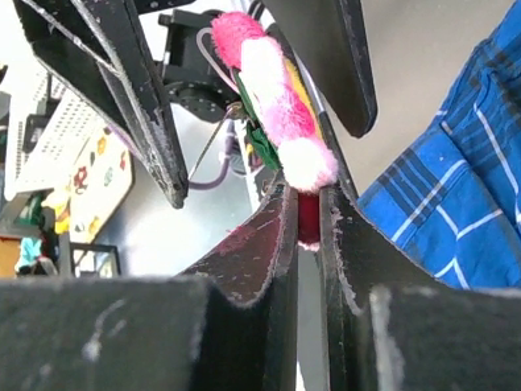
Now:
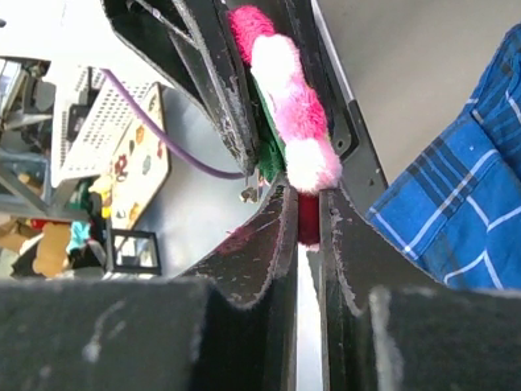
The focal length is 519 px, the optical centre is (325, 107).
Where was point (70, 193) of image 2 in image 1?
[21, 208]
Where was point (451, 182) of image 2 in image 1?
[421, 192]
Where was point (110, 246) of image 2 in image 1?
[67, 261]
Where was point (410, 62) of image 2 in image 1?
[381, 75]
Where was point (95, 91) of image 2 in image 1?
[55, 101]
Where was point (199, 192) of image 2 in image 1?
[164, 204]
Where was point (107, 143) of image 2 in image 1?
[66, 154]
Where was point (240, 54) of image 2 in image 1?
moved
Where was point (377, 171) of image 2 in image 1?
[348, 181]
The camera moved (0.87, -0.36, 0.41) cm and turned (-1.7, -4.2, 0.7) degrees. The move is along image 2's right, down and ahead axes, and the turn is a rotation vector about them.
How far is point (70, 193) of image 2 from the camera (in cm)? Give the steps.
Same point in image 1: (21, 208)
Lens distortion: small
With the camera's turn undone = (21, 208) rotated by (1.7, 4.2, -0.7) degrees = (73, 192)
Parallax in x = 73 − 70 = 3 px, too small to triangulate
Depth by eye ≈ 382.8 cm
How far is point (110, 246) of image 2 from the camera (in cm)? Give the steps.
Same point in image 1: (67, 261)
Lens distortion: small
With the camera's turn undone = (67, 261) rotated by (1.7, 4.2, -0.7) degrees = (116, 242)
Parallax in x = 116 − 110 = 6 px, too small to triangulate
Depth by eye ≈ 78.6 cm
